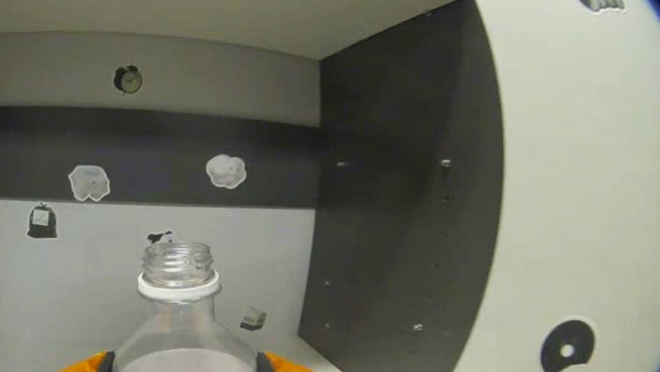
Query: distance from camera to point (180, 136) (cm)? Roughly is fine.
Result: Its depth is about 36 centimeters.
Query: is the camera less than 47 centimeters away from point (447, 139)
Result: Yes
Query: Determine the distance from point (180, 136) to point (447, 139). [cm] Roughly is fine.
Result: It comes to 27 centimeters.
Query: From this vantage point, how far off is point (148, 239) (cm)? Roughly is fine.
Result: It's 34 centimeters away.
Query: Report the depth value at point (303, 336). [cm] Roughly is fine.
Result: Around 45 centimeters.
